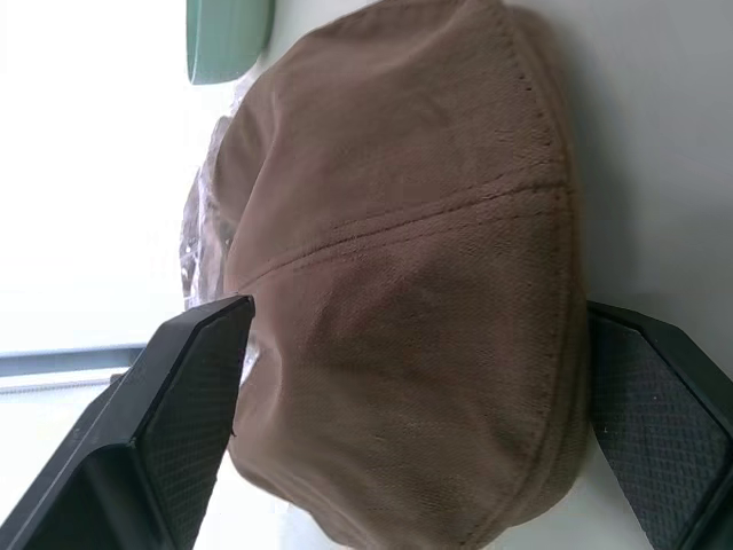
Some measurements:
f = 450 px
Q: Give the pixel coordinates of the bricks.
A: I can't spot any bricks.
Q: Find the cap. Give the pixel, then the depth in millimetres.
A: (412, 229), 98 mm
Q: Determine the distance from the spot at (458, 461) to the spot at (332, 360). Reply in plain English.
A: The spot at (458, 461) and the spot at (332, 360) sit about 37 mm from each other.
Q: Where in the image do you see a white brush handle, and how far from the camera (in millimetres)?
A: I can't find the white brush handle in this picture.
Q: I'd like the distance from the camera to the spot at (302, 374). Reply in plain English.
A: The distance between the lens and the spot at (302, 374) is 117 mm.
